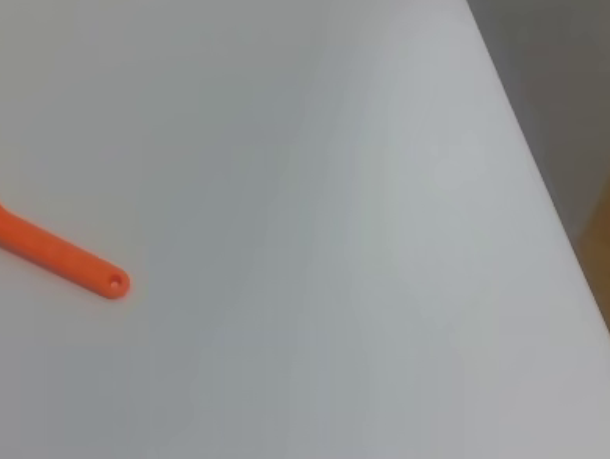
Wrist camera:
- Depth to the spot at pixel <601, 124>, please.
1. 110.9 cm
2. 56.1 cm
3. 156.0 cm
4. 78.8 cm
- 1
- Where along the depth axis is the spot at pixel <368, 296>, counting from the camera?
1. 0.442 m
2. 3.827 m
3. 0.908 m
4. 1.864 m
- 1
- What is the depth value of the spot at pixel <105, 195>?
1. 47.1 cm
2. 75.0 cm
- 1
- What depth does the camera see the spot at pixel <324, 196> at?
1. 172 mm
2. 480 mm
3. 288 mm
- 2
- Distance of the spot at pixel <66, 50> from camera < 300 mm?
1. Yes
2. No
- 2
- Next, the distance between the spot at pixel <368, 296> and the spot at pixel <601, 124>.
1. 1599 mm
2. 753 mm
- 2
